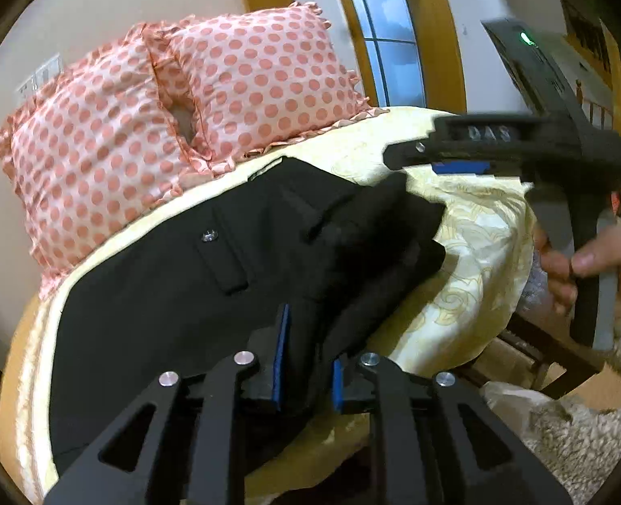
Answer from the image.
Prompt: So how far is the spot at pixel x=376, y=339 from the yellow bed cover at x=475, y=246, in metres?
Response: 0.103 metres

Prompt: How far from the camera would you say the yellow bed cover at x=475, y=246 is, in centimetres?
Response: 15.1 centimetres

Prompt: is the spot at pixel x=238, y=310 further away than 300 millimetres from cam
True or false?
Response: False

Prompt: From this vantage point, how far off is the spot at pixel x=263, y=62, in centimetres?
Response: 40.1 centimetres

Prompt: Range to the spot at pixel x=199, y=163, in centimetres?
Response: 43.4 centimetres

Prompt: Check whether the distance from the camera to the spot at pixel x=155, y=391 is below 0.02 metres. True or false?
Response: False

